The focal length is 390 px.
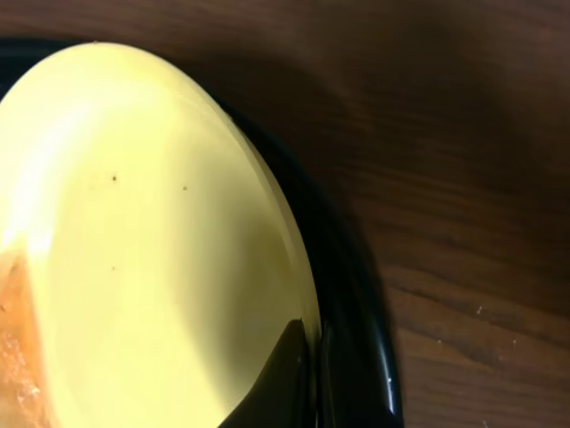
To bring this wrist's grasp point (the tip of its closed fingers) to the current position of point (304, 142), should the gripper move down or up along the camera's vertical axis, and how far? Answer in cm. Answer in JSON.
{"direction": "up", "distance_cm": 7.2}

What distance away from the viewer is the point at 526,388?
182mm

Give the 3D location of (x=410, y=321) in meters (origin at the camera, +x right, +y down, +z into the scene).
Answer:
(0.063, 0.054, 0.188)

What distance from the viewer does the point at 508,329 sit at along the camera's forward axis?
0.608ft

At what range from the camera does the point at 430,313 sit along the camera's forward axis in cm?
18.8

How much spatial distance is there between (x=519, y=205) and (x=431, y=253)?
54 millimetres

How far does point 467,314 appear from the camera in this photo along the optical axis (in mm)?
187

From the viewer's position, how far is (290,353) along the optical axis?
0.075m

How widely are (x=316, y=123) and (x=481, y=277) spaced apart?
116mm

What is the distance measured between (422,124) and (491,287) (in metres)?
0.091

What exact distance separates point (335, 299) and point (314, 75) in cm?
11.8

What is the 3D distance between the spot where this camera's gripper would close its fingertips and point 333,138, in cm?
13.1

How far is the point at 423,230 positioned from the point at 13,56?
224 millimetres

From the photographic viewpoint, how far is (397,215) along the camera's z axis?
195 millimetres

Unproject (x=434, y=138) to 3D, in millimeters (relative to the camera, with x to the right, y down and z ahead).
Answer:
(79, -40, 199)

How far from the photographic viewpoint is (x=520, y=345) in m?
0.184

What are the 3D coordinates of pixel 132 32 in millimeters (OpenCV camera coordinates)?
(-83, -99, 214)

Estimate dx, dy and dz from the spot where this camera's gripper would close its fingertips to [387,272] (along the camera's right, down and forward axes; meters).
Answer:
(0.046, -0.005, 0.097)

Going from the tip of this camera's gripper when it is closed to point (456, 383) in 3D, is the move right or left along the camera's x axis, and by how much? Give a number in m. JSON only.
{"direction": "right", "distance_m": 0.079}

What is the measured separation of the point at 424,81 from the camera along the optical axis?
0.667 feet

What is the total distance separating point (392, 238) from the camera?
19.4cm

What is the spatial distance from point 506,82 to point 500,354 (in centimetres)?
14.3
